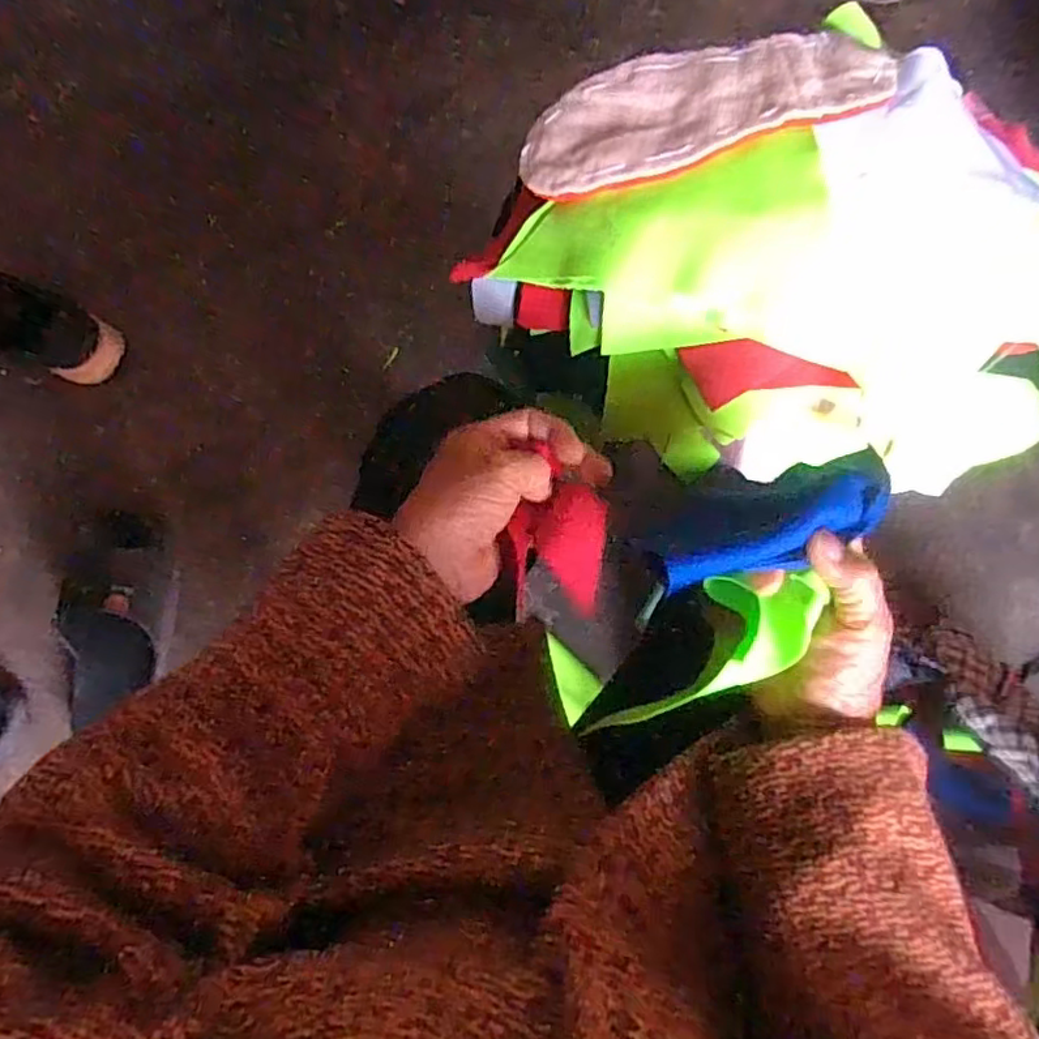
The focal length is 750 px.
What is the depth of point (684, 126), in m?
0.416
